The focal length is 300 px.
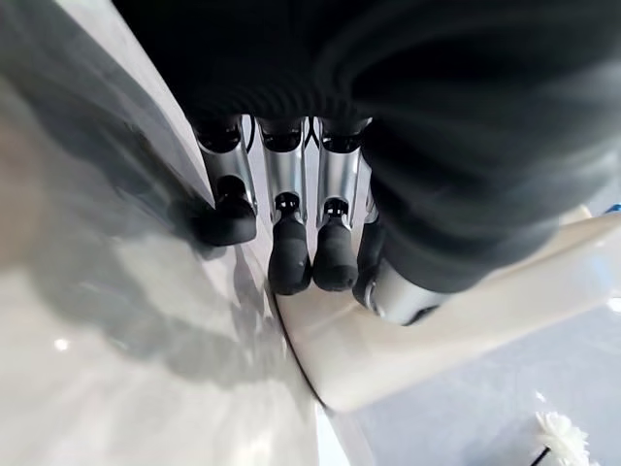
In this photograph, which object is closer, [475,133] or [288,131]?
[475,133]

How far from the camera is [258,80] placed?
6.3 centimetres

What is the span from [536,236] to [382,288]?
0.046 meters

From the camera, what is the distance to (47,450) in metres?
0.034

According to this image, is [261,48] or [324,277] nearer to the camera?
[261,48]

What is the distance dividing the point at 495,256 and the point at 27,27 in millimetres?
111

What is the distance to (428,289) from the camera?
8.4 cm

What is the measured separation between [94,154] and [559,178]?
0.092m

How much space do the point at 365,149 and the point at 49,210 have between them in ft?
0.201

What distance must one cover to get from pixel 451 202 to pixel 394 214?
0.048ft

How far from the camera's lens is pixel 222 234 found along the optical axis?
0.368 ft

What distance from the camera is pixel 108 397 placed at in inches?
1.78

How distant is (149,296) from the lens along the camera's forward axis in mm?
65

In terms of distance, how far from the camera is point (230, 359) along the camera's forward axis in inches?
3.53

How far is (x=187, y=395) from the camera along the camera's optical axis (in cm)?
6.4

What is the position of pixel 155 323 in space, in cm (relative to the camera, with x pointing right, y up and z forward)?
(-3.3, -1.5, 6.3)

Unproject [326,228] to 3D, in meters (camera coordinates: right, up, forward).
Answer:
(0.005, 0.010, 0.136)

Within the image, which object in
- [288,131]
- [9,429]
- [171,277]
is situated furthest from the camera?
[288,131]

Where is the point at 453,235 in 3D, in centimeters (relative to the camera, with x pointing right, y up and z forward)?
(3.0, 0.4, 6.5)

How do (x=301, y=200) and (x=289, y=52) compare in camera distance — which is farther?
(x=301, y=200)

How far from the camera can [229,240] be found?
115mm

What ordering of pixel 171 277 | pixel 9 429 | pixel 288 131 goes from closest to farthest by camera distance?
pixel 9 429 → pixel 171 277 → pixel 288 131

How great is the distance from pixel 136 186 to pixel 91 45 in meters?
0.050
